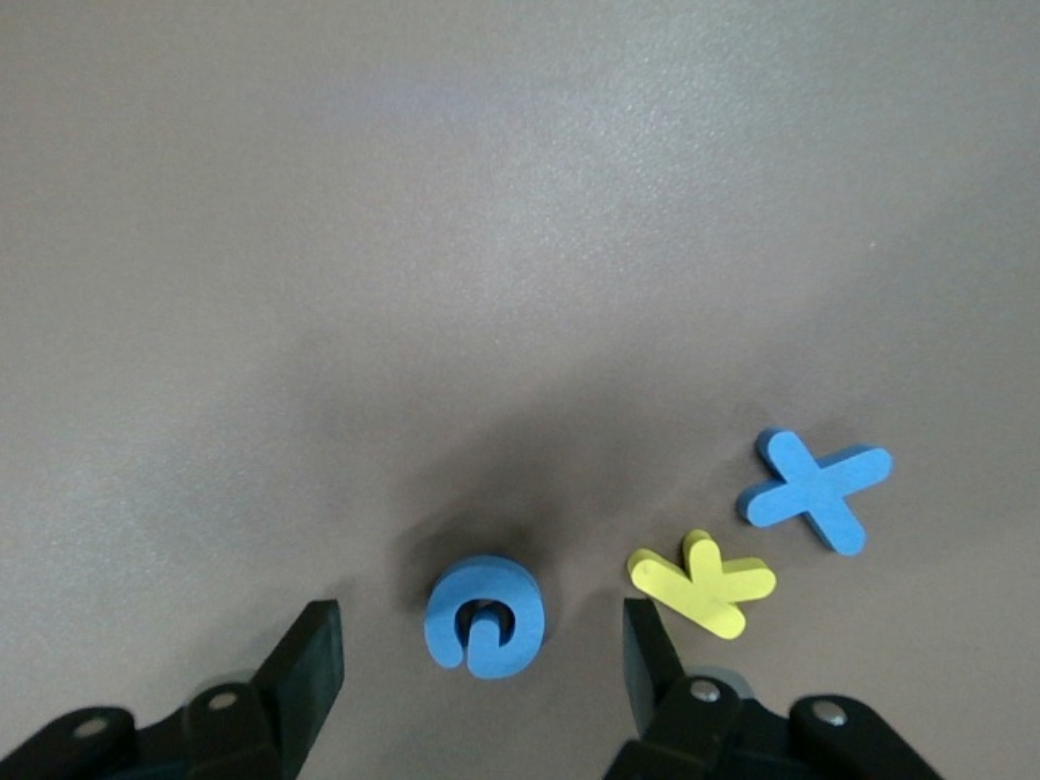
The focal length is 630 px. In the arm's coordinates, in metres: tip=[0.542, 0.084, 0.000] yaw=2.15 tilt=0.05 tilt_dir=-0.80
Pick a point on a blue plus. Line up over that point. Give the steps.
Blue plus: at (810, 488)
Going straight down, the gripper lands at: (482, 620)
Offset right in the picture ≈ 0.083 m
Offset up in the picture ≈ 0.035 m
Picture right, in the arm's axes = (cos(yaw), sin(yaw)) = (cos(2.15), sin(2.15)) = (-0.547, 0.837)
Picture up, in the arm's axes = (-sin(yaw), cos(yaw)) = (-0.837, -0.547)
Move = offset right × picture right + offset up × picture up = 0.083 × (-0.547, 0.837) + 0.035 × (-0.837, -0.547) = (-0.075, 0.050) m
Target = tip + move = (0.542, 0.084) + (-0.075, 0.050) = (0.467, 0.134) m
Length of the move = √((-0.075)² + 0.050²) = 0.090 m
Lined up before moving (within 0.02 m)? 0.090 ≥ 0.02, so no
